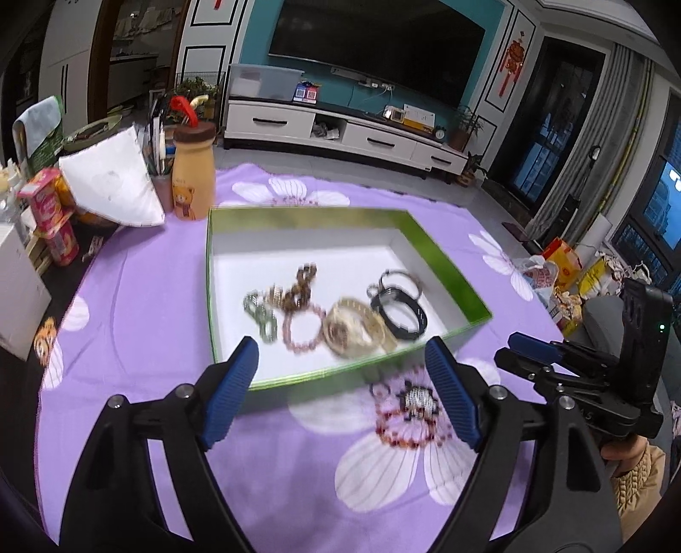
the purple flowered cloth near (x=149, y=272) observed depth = 10.0 inches
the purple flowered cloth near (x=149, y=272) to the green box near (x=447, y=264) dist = 14.5 inches
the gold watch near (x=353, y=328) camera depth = 9.3 inches
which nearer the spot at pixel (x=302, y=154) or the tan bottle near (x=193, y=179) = The tan bottle near (x=193, y=179)
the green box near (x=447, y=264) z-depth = 12.2 inches
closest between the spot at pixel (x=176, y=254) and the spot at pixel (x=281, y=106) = The spot at pixel (x=176, y=254)
